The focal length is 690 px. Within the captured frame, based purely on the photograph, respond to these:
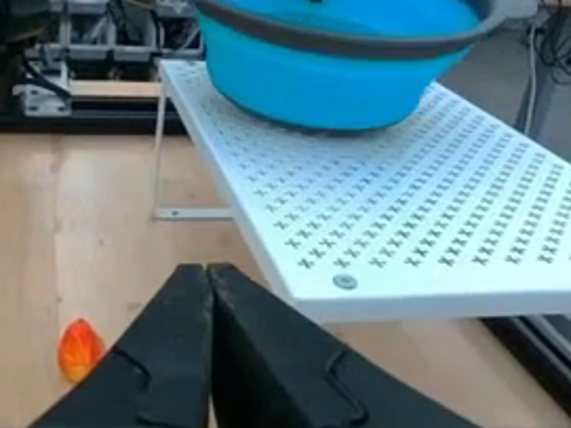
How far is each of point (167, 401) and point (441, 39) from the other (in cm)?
35.8

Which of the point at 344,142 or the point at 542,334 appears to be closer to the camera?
the point at 344,142

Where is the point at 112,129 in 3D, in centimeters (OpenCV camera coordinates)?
(-19.1, -9.3, 73.5)

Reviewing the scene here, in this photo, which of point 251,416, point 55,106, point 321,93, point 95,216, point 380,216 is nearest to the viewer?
point 251,416

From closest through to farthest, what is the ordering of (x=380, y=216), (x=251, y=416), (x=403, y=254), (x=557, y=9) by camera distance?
(x=251, y=416), (x=403, y=254), (x=380, y=216), (x=557, y=9)

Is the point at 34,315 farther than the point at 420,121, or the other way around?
the point at 420,121

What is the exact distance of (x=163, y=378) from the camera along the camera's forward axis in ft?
0.221

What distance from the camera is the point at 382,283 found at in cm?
29.4

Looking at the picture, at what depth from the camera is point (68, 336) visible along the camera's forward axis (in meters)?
0.393

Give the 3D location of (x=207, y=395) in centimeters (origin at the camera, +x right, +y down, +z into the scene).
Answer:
(-0.8, 1.8, 6.7)

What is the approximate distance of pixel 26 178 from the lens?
2.006 feet

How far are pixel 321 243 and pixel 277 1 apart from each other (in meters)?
0.263

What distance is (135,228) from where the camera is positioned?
1.865 feet

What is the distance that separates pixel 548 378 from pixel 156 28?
2063 millimetres

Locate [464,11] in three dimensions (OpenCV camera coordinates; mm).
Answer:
(114, -134, 476)

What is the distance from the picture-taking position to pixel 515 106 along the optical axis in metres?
3.654

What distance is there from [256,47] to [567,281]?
7.78 inches

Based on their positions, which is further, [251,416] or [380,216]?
[380,216]

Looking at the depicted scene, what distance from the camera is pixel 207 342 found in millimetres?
78

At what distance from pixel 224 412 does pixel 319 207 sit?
0.848 ft

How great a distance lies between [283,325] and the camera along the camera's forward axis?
84 millimetres

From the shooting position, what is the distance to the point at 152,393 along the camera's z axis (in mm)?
64

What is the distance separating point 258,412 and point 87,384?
2.0 centimetres
